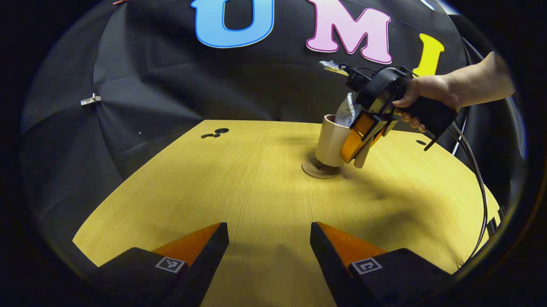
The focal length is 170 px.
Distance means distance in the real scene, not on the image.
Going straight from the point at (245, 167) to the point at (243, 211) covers 14 cm.
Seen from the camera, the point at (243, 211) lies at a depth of 26 cm.
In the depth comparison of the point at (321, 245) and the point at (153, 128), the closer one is the point at (321, 245).
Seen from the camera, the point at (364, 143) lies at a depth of 29 cm.
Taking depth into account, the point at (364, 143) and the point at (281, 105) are 40 cm apart.
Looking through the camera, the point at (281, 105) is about 62 cm away.
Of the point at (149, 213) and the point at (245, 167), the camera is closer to the point at (149, 213).
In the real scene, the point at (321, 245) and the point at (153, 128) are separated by 72 cm, point to point.
